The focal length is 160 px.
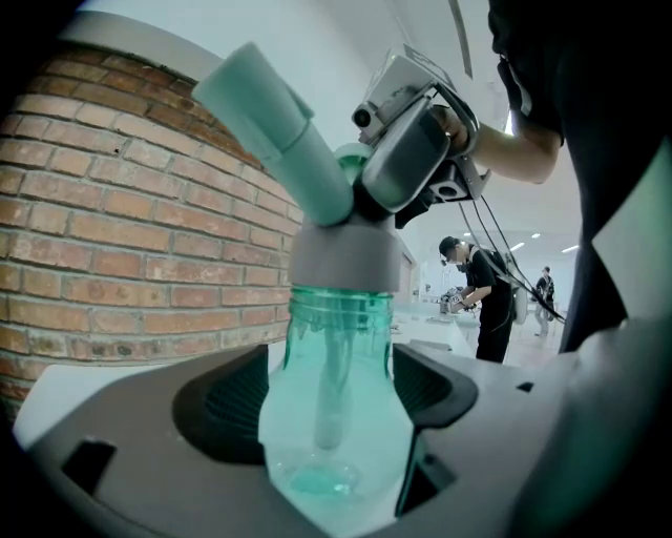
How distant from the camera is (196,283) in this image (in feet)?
0.98

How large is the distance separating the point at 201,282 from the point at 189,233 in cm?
11.5

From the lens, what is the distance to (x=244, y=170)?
0.38 m

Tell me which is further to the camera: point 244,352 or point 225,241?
point 225,241

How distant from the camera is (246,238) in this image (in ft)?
1.32

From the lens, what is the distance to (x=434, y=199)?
0.15 metres

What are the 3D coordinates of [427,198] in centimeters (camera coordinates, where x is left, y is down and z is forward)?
(-10.3, -7.9, 15.2)

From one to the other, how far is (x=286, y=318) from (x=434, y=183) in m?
0.54

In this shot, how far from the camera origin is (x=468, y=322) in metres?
0.92

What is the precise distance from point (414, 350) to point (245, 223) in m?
0.47

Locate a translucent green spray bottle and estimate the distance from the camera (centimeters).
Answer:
(333, 369), 6.3 centimeters

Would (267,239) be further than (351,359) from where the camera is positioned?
Yes

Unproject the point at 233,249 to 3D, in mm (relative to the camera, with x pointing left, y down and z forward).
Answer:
(265, -52, 376)

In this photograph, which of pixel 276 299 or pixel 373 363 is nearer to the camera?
pixel 373 363

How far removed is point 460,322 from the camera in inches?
36.94

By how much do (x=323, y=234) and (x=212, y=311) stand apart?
41.0 cm

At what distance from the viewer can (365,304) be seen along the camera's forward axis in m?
0.06

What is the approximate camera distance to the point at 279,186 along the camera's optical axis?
1.597ft
